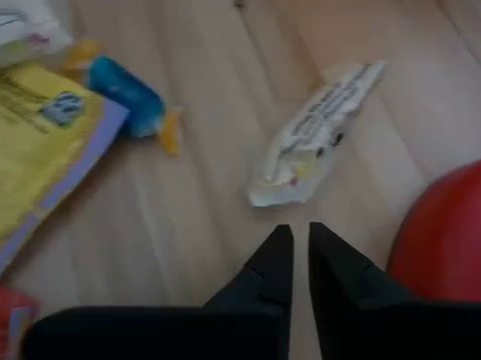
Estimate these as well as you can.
How far from the camera would you say the pale bar at x=316, y=130 is? Use inches. Round it. Just the number. 5
Is the pale bar at x=316, y=130 more than 0.4 inches wide, edge to edge? Yes
